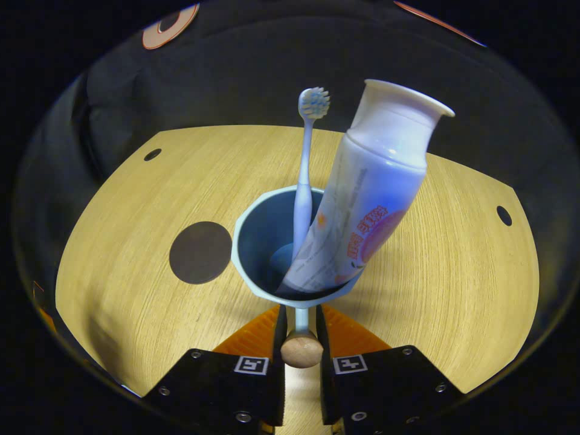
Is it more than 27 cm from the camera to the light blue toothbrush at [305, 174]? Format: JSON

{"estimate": false}

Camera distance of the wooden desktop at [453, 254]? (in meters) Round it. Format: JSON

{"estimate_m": 0.19}

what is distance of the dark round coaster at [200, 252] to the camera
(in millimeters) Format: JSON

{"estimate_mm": 221}

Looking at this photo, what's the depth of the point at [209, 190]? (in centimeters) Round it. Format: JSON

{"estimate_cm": 28}

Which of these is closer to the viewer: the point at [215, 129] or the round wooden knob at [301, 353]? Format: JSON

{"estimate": "round wooden knob at [301, 353]"}

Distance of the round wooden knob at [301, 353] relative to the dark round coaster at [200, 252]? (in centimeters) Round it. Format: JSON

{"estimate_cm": 19}

